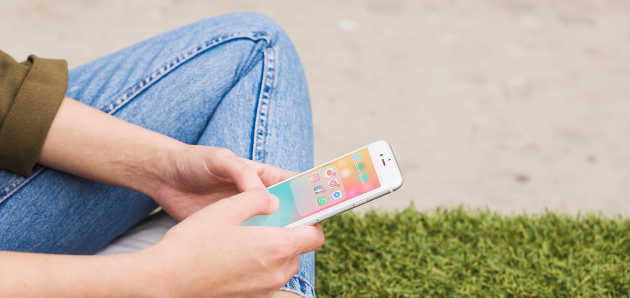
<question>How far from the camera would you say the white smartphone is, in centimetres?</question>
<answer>47.8 cm</answer>
